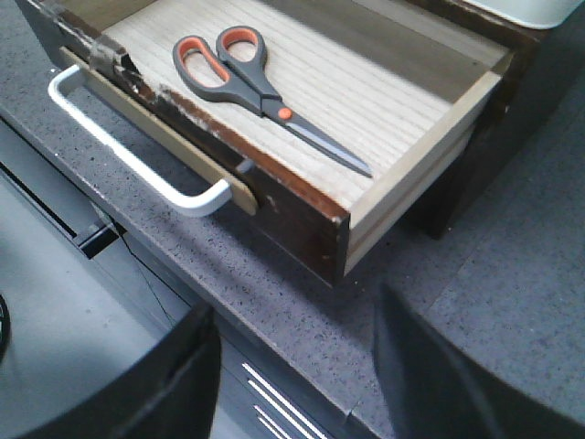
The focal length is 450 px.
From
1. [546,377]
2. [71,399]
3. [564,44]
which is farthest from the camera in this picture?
[71,399]

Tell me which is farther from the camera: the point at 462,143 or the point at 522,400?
the point at 462,143

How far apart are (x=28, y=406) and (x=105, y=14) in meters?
1.128

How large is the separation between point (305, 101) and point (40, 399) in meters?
1.186

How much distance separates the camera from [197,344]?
0.092 metres

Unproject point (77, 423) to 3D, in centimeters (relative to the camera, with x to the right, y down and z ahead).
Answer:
(-3.1, 3.1, 6.5)

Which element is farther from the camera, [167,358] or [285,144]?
[285,144]

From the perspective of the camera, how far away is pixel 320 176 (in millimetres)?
305

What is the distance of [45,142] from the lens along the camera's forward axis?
0.482 m

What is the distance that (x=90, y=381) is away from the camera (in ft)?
3.874

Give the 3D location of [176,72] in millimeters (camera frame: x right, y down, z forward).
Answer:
(-91, -110, 366)

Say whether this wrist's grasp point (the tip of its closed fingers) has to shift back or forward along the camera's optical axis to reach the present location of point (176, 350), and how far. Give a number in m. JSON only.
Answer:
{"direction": "back", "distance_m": 0.030}

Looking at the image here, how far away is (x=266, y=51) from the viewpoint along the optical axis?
0.372m

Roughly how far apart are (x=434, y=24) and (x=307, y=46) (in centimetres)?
10.4

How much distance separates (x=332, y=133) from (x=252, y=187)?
101 mm

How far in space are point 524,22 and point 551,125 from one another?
298 mm

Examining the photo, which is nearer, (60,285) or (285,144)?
(285,144)

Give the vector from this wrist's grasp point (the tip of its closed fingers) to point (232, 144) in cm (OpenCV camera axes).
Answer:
(-3.3, -6.5, 11.8)

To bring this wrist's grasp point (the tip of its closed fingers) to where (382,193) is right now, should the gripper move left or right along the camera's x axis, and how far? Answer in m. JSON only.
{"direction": "right", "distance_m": 0.045}

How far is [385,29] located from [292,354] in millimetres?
283

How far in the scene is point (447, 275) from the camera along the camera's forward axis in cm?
39.1

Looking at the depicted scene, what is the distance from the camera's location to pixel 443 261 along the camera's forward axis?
1.310 ft

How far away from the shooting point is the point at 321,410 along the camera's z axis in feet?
1.238

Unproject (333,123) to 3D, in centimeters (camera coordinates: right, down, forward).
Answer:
(3.2, -6.3, 33.2)

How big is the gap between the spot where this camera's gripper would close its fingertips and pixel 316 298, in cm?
26.7

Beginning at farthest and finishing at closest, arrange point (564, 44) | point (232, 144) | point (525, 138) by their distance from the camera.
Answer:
point (525, 138), point (564, 44), point (232, 144)

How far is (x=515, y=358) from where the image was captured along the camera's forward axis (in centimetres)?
35.1
